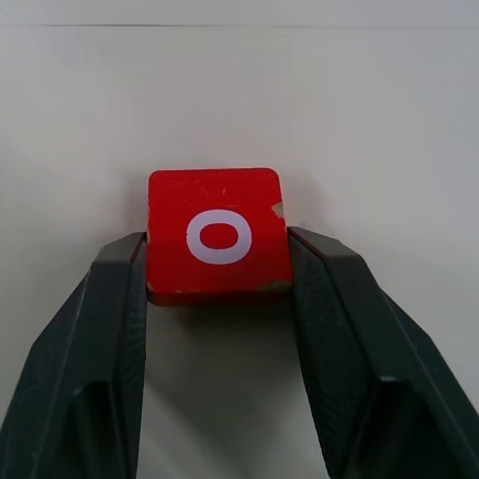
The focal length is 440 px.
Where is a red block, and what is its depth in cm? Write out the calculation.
Pixel: (218, 237)
Edges: (148, 238), (286, 234)
Size in pixels = √((286 − 148)² + (238 − 234)²) = 138 px
True size ≈ 3.0 cm
Distance from the camera = focal length × true size ÷ size in pixels = 440 × 3.0 ÷ 138 = 9.6 cm
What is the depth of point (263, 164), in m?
0.117
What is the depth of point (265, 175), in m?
0.101
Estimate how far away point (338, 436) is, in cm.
6.7
